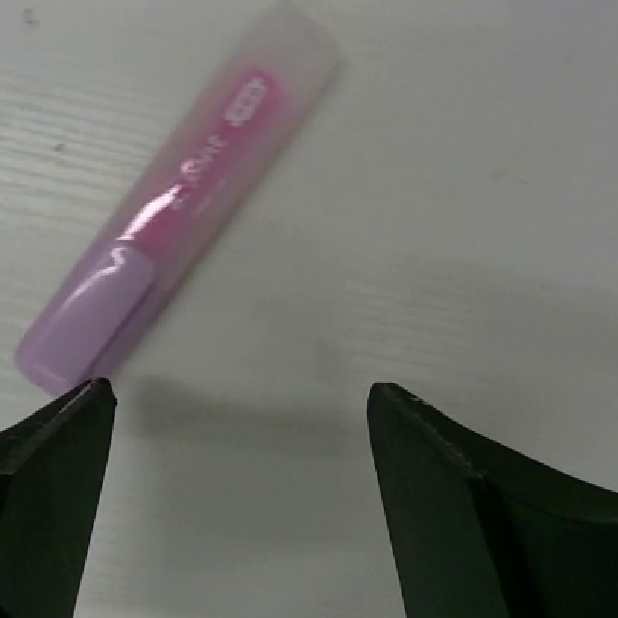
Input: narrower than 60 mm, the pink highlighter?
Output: Yes
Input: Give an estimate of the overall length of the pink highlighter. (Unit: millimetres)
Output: 122
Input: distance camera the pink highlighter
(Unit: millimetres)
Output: 158
